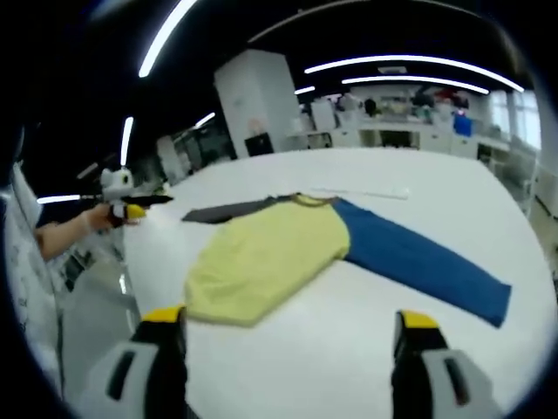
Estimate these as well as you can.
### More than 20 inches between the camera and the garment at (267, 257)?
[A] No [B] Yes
A

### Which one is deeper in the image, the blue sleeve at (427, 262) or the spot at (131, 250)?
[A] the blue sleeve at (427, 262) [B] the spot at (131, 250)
B

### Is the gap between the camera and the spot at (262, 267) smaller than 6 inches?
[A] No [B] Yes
A

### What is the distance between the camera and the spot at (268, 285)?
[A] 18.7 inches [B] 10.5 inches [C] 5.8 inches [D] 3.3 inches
B

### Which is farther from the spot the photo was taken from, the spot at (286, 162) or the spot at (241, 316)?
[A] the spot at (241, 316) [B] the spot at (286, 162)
B

